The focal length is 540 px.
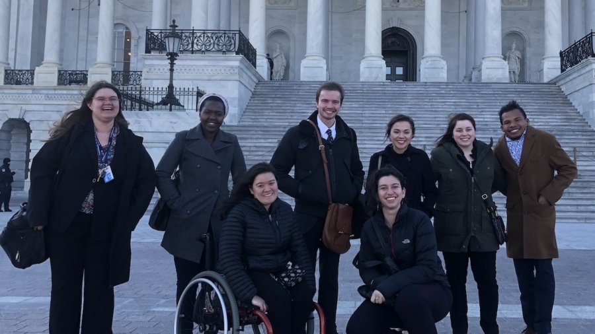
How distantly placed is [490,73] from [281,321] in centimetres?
2207

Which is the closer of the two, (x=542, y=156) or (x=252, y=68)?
(x=542, y=156)

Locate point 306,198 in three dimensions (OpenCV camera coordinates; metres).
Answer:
(0.07, 0.26, 4.53)

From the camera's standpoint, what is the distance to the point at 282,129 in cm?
1844

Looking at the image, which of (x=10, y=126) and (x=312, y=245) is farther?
(x=10, y=126)

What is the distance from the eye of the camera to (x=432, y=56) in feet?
78.5

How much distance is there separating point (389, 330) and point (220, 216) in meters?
1.55

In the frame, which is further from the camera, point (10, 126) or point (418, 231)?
point (10, 126)

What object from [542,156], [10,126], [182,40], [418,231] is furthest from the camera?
[10,126]

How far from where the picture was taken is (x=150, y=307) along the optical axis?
5699 millimetres

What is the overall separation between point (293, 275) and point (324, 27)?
22580 mm

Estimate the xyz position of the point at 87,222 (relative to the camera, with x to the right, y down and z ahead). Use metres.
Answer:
(-1.53, 0.41, 3.93)

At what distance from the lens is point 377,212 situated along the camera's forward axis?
4.26 m

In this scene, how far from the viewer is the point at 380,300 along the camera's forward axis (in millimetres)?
3957

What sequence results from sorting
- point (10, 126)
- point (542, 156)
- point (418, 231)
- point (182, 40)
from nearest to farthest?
point (418, 231) < point (542, 156) < point (182, 40) < point (10, 126)

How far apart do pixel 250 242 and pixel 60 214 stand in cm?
136

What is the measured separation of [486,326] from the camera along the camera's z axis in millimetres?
4559

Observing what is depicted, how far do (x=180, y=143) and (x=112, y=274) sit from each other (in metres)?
1.25

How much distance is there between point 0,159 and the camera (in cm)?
2562

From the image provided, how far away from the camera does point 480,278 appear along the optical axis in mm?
4730

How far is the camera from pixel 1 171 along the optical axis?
16.8 meters

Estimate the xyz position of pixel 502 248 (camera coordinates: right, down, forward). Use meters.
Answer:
(3.82, 1.52, 10.06)

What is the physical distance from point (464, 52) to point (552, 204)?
27.9 m
